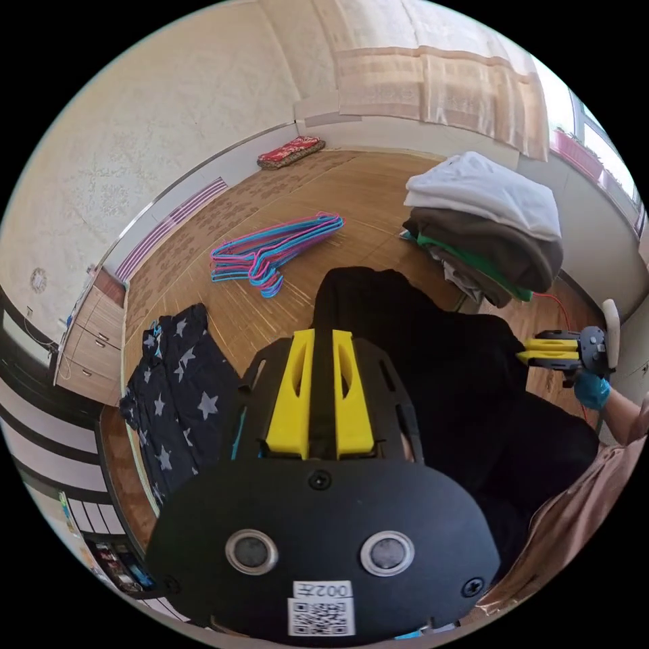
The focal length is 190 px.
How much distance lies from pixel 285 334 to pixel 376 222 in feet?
1.491

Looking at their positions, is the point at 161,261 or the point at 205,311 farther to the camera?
the point at 161,261

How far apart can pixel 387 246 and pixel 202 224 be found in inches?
47.89

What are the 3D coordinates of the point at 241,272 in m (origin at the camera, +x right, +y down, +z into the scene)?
(-0.271, -0.174, 0.546)

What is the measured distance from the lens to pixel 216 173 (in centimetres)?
111.4

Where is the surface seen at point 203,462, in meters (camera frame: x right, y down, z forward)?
(-0.277, 0.297, 0.306)

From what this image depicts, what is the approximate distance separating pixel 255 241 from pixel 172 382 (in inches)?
19.67

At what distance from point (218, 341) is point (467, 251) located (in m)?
0.599

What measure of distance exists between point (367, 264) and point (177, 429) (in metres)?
0.653

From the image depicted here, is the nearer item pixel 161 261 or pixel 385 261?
pixel 385 261

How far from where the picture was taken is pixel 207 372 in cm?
42.1

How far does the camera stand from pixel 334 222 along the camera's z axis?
1.585ft

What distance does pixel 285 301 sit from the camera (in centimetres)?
46.9

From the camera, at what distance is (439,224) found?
259 millimetres

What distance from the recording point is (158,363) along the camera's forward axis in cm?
48.0

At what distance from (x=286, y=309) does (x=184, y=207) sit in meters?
1.564

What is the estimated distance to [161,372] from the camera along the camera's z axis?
0.459 metres

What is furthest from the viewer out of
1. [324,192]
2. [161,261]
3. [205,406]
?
[161,261]

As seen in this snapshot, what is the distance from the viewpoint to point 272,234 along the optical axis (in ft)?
1.726

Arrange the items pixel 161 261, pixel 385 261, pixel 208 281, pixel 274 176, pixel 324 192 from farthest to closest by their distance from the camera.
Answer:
pixel 274 176, pixel 161 261, pixel 324 192, pixel 208 281, pixel 385 261

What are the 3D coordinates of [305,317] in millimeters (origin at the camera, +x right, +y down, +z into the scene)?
(-51, -26, 431)

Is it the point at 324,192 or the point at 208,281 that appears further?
the point at 324,192

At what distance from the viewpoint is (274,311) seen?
462mm
